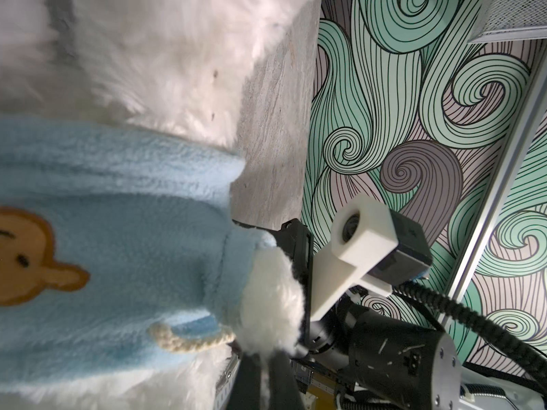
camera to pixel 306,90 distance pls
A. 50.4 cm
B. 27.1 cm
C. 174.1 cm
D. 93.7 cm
A.
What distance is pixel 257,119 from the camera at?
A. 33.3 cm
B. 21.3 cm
A.
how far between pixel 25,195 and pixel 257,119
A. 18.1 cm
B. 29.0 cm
B.
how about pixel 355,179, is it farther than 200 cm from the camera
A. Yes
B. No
B.
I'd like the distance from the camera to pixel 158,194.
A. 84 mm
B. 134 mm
A.
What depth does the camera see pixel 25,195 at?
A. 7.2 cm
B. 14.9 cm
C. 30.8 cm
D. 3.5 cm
A.
